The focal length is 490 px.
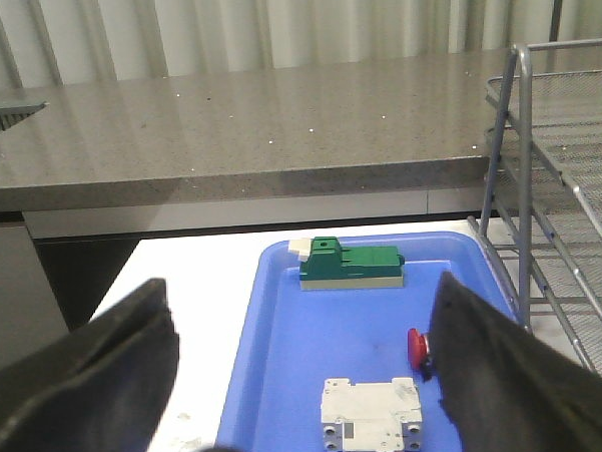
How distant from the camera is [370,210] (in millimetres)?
699

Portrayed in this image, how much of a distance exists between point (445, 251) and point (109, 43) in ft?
3.322

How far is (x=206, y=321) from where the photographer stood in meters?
0.559

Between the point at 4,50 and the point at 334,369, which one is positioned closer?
the point at 334,369

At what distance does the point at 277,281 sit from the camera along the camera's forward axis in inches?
23.50

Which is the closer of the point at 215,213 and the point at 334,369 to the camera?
the point at 334,369

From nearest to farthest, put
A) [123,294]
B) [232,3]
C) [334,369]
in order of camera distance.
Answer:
[334,369], [123,294], [232,3]

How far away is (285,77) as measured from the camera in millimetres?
1125

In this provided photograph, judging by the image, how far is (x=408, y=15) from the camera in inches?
44.43

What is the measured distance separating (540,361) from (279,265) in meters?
0.538

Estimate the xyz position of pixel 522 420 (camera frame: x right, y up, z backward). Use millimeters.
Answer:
(35, -30, -79)

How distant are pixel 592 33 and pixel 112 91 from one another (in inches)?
45.14

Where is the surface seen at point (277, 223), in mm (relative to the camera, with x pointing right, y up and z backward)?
(-34, 3, -721)

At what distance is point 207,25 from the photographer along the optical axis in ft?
3.910

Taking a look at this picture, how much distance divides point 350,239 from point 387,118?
11.20 inches

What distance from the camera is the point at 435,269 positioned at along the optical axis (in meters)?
0.590

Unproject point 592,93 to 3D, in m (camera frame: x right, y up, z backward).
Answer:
(0.356, 0.162, -0.593)

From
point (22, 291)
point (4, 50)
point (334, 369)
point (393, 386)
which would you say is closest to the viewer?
point (393, 386)

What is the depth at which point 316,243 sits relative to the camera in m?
0.576

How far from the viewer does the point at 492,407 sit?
0.287ft

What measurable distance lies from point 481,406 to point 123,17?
4.262 feet

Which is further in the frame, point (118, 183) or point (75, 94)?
point (75, 94)

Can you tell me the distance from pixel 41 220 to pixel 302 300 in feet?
1.400
